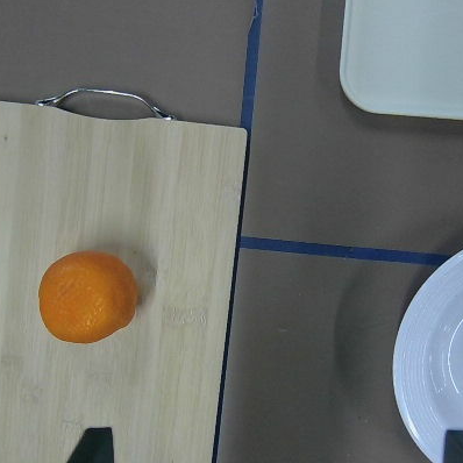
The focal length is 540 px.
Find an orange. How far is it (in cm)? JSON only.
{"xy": [88, 292], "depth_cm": 40.7}
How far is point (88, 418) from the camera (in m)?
0.475
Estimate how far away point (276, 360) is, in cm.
47.7
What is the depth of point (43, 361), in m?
0.471
